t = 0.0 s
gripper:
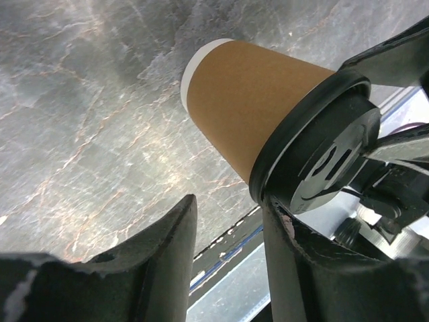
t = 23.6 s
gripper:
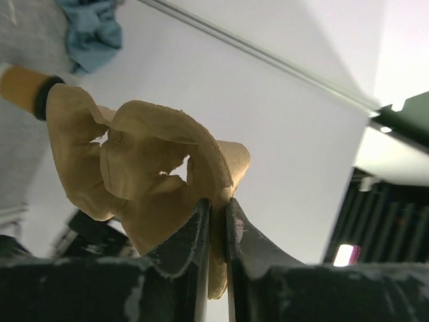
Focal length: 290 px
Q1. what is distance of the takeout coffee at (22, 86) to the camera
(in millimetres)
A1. 509 millimetres.

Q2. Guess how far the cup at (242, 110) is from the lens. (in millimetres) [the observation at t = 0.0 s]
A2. 144 millimetres.

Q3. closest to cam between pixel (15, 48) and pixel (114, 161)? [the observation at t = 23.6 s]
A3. Pixel (114, 161).

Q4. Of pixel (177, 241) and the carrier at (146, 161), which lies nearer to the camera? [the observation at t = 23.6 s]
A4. Pixel (177, 241).

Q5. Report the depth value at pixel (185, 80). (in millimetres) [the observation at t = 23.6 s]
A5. 933 millimetres.

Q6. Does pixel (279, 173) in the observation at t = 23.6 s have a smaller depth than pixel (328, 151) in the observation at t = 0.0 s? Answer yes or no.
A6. No.

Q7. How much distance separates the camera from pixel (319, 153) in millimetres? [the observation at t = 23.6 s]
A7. 991 millimetres.

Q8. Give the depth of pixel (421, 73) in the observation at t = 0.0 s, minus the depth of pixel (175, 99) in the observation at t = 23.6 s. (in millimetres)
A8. -733 millimetres.

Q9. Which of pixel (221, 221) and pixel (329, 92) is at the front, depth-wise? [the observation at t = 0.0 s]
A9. Pixel (329, 92).

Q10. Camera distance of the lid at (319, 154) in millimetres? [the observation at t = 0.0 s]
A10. 124 millimetres.

